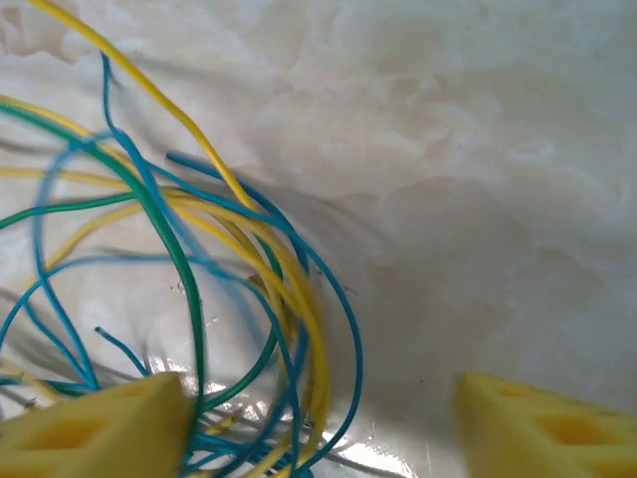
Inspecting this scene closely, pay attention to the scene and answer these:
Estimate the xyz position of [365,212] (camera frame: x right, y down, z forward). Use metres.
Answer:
(0.015, -0.010, 0.128)

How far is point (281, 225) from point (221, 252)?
2.5 cm

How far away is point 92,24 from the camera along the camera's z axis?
156 mm

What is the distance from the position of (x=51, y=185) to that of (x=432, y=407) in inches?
6.49

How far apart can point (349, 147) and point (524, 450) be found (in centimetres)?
9.6

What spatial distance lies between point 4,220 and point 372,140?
152 millimetres

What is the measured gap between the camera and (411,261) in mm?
124

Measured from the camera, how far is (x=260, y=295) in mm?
134

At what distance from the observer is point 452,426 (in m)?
0.119

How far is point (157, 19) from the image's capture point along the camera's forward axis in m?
0.149

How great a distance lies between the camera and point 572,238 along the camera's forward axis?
0.114m

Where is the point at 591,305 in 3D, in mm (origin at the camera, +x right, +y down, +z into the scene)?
(79, 18, 112)

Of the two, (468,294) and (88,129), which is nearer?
(468,294)

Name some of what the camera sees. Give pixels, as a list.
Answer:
- cables (249, 279)

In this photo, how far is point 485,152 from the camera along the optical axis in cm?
12.1

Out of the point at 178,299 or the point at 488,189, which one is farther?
the point at 178,299

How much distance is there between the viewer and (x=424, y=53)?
0.126m
